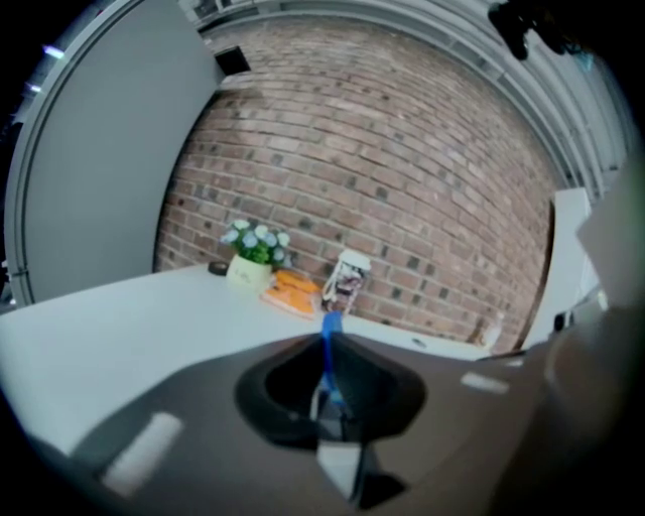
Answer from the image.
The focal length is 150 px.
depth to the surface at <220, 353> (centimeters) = 16.5
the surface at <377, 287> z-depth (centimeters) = 47.1
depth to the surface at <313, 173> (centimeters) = 43.9
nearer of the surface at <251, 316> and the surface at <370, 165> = surface at <251, 316>
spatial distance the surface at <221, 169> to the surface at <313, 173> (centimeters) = 34.4
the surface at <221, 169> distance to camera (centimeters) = 44.4
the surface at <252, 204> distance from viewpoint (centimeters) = 45.5
